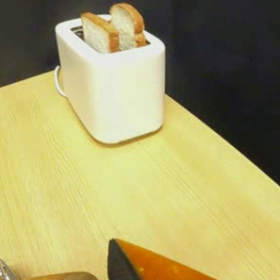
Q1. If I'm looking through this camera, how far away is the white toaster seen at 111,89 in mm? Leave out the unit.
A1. 392

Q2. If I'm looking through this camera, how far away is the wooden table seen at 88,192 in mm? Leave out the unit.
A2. 398

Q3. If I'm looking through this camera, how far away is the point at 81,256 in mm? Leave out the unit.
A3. 319

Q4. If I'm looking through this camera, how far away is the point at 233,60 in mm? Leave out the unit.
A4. 746

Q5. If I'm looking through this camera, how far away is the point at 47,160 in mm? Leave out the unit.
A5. 451

